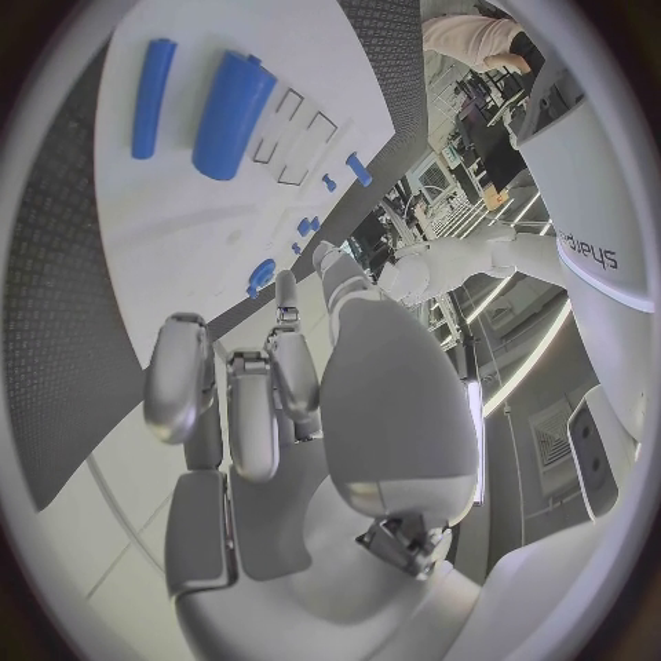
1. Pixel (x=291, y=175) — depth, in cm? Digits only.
16.6
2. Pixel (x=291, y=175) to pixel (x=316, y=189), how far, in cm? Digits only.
10.2
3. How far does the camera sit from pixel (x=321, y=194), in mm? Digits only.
281
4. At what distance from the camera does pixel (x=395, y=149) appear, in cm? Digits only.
32.9
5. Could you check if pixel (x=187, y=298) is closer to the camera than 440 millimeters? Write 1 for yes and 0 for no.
1
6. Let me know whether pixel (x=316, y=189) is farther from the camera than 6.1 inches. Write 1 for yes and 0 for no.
1
